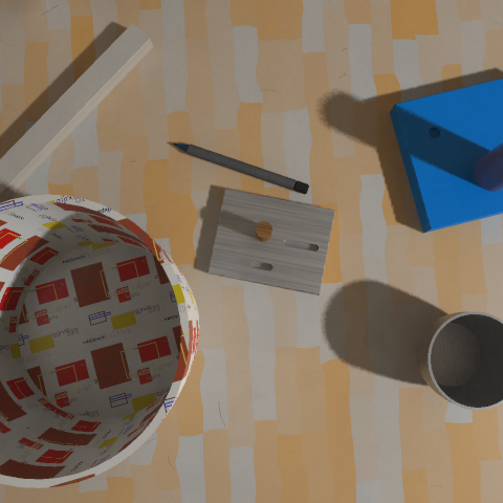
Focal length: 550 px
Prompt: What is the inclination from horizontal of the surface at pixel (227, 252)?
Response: ~0°

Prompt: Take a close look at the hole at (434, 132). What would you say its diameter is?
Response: ~0.3 inches

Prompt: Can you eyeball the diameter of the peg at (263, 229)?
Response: ~0.4 inches

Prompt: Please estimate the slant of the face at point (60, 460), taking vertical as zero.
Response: ~3°

